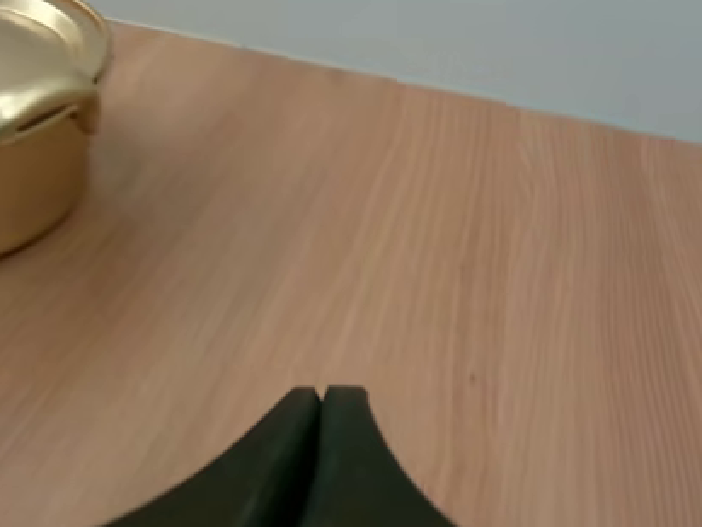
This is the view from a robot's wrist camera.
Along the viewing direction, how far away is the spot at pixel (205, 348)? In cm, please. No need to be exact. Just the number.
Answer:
27
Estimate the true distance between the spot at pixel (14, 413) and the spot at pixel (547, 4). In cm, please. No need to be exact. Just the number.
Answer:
37
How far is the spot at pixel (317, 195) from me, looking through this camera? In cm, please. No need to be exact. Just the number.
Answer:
36
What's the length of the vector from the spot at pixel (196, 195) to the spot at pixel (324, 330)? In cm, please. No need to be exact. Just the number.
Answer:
11
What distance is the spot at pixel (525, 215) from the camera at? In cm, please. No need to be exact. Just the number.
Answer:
36
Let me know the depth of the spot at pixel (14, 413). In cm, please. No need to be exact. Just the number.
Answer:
24
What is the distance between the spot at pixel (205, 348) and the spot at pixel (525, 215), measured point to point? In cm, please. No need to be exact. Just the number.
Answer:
19
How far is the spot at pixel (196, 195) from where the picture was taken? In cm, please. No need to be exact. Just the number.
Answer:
35
